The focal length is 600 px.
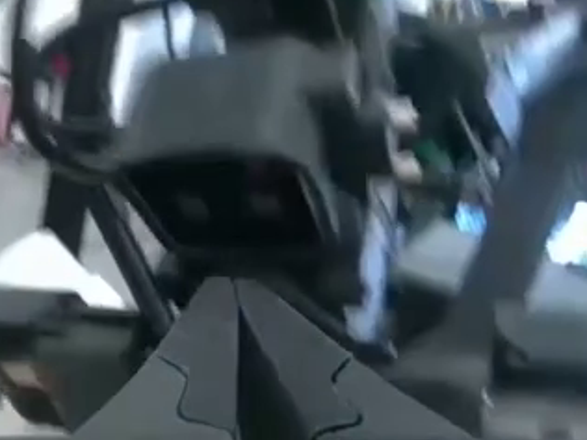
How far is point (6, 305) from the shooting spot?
166 mm

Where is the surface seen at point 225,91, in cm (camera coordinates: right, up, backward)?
(-1.6, 2.9, -13.8)

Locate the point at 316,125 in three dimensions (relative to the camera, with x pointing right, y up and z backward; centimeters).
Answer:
(0.5, 2.1, -14.0)

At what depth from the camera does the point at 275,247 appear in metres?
0.160

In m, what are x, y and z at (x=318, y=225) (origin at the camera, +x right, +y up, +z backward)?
(0.005, -0.001, -0.149)

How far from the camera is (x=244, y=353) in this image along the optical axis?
0.085m

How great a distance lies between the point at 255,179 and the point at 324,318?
4.6 cm

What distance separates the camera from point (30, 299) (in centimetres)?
16.9

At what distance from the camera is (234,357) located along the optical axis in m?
0.077

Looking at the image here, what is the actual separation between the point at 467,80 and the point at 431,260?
0.714m

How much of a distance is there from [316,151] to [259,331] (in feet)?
0.210

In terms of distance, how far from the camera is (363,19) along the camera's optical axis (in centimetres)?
18.0

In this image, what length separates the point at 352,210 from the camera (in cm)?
15.6

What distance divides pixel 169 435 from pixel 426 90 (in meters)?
0.197

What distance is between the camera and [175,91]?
14.2 centimetres

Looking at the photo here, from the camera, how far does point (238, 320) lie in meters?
0.087

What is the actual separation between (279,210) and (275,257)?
19 millimetres
